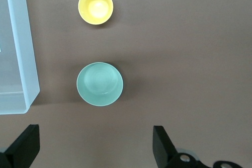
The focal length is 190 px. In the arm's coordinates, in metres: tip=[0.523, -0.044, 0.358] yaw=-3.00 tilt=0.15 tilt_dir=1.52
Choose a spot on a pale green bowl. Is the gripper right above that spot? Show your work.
Pale green bowl: pixel (100, 83)
Where the gripper would land: (109, 47)
Offset right in the picture ≈ -0.028 m
Offset up in the picture ≈ -0.102 m
Picture right, in the arm's axes = (cos(yaw), sin(yaw)) = (cos(-3.00), sin(-3.00)) = (-0.990, -0.141)
Picture up, in the arm's axes = (-sin(yaw), cos(yaw)) = (0.141, -0.990)
Move = offset right × picture right + offset up × picture up = -0.028 × (-0.990, -0.141) + (-0.102) × (0.141, -0.990) = (0.013, 0.105) m
Goal = tip + move = (0.523, -0.044) + (0.013, 0.105) = (0.536, 0.061) m
Length of the move = √(0.013² + 0.105²) = 0.106 m
Lined up (within 0.02 m)? 0.106 ≥ 0.02, so no
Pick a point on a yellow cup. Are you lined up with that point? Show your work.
Yellow cup: pixel (95, 7)
Where the gripper would land: (109, 47)
Offset right in the picture ≈ -0.032 m
Offset up in the picture ≈ 0.108 m
Picture right, in the arm's axes = (cos(yaw), sin(yaw)) = (cos(-3.00), sin(-3.00)) = (-0.990, -0.141)
Picture up, in the arm's axes = (-sin(yaw), cos(yaw)) = (0.141, -0.990)
Move = offset right × picture right + offset up × picture up = -0.032 × (-0.990, -0.141) + 0.108 × (0.141, -0.990) = (0.047, -0.102) m
Goal = tip + move = (0.523, -0.044) + (0.047, -0.102) = (0.570, -0.146) m
Length of the move = √(0.047² + (-0.102)²) = 0.112 m
Lined up (within 0.02 m)? 0.112 ≥ 0.02, so no
